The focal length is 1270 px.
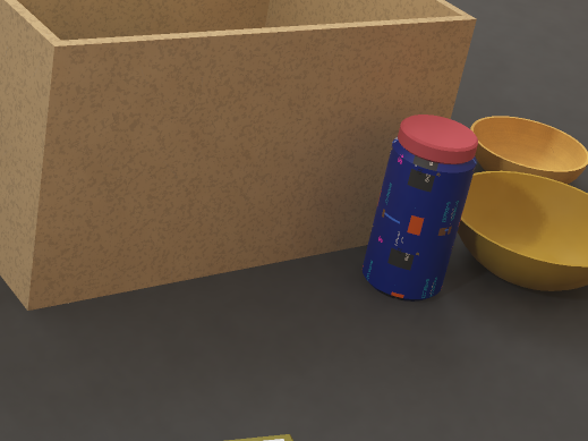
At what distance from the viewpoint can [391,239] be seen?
1070 mm

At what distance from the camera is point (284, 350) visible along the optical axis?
99.8 cm

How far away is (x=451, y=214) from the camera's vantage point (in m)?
1.058

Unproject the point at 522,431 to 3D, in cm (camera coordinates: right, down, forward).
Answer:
(17.4, 16.0, 96.2)

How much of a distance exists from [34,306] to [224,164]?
18.6 centimetres

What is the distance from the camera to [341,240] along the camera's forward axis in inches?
45.24

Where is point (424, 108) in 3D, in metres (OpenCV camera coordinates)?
(0.116, -0.100, 1.123)

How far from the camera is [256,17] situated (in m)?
1.343

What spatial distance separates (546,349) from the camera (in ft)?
3.510

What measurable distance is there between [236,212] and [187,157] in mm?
82

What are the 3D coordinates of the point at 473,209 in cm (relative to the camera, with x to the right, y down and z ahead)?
(17.2, -1.1, 121.5)

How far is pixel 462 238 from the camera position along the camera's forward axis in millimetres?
1145

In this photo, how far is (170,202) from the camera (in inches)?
39.76

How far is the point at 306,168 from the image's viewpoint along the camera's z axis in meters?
1.077

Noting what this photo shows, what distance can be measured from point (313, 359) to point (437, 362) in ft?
0.346
